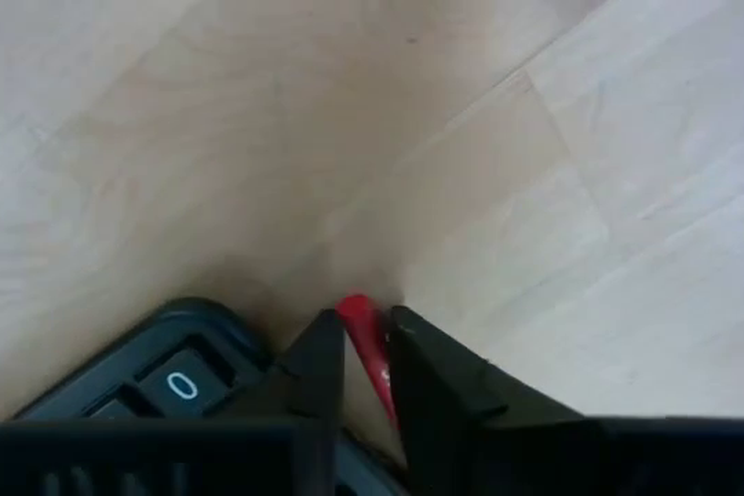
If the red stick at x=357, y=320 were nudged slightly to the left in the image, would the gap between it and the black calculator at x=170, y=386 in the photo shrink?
yes

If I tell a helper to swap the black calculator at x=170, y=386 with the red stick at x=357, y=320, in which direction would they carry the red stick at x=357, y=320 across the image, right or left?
left

